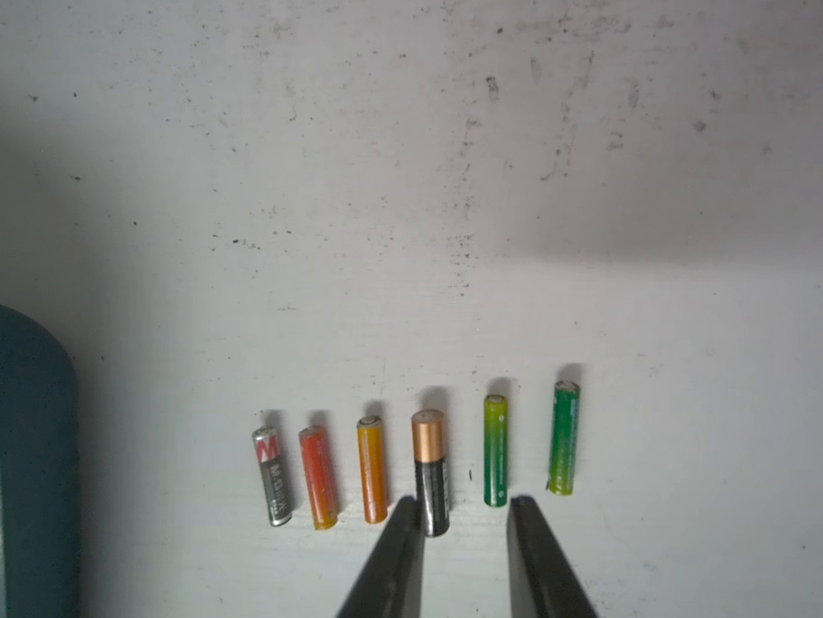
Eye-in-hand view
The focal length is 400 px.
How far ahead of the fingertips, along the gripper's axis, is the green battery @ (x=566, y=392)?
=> Looks like 6.3 cm.
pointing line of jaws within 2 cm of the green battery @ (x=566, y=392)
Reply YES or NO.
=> NO
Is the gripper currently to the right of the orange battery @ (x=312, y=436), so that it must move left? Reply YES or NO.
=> YES
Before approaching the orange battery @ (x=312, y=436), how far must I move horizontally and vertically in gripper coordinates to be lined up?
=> Go 6.4 cm to the left and 4.3 cm down.
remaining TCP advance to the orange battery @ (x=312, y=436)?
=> Approx. 6.7 cm.
